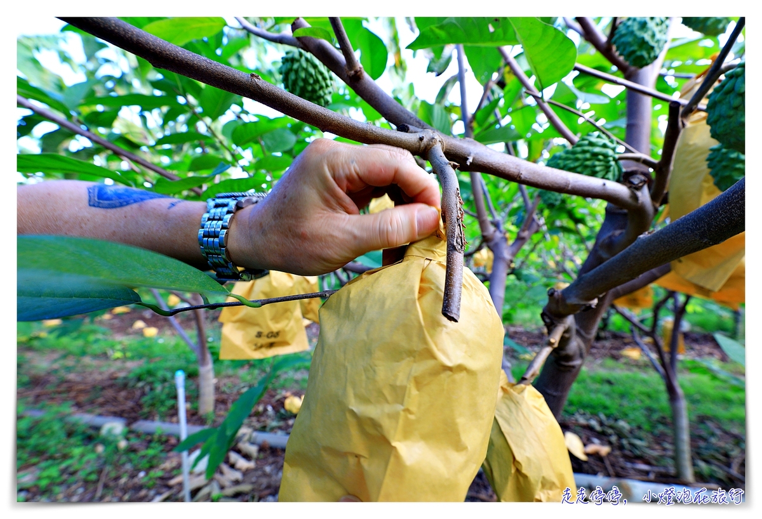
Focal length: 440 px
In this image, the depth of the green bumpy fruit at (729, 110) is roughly 608 mm.
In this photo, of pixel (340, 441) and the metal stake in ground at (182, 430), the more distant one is the metal stake in ground at (182, 430).
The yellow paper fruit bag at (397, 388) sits 438 mm from the camera.
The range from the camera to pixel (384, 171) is 490 mm.
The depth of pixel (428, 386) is 440 mm.
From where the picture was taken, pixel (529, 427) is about 619 mm away.
